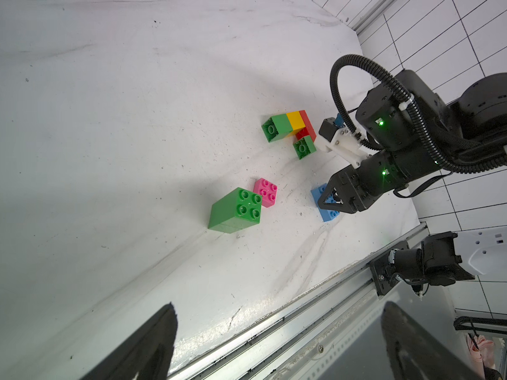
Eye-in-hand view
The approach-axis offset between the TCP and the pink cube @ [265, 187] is 228 mm.
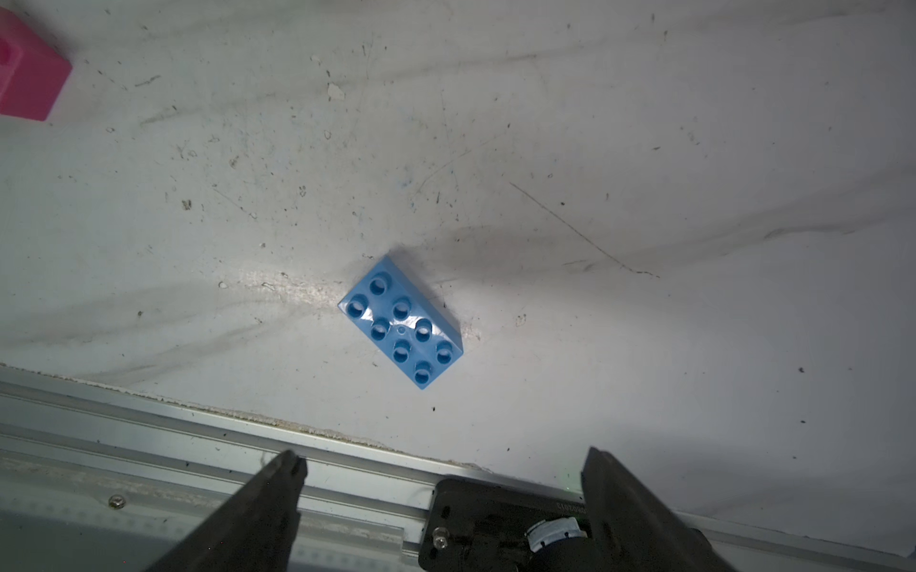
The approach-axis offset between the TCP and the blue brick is 77 mm.
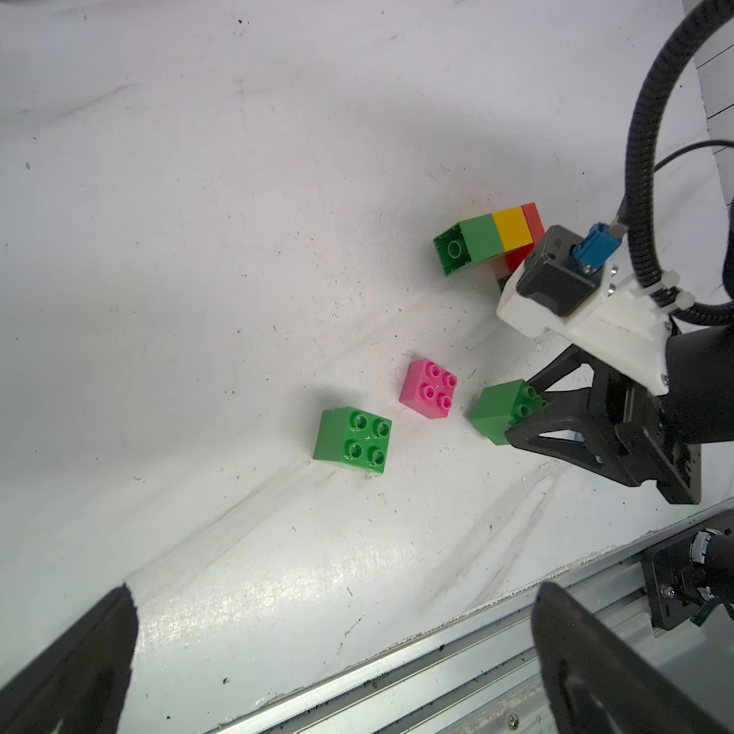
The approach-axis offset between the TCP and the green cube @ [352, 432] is 139 mm.
